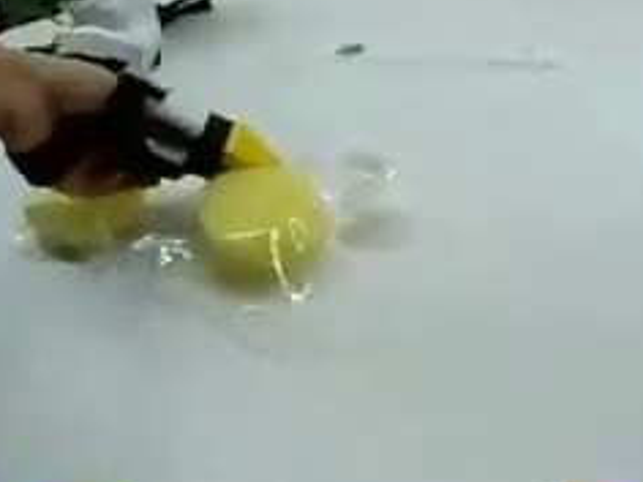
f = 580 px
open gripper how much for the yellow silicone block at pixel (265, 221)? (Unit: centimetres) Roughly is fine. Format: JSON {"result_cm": 8}
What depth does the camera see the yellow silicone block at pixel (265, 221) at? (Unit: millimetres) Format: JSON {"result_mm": 335}
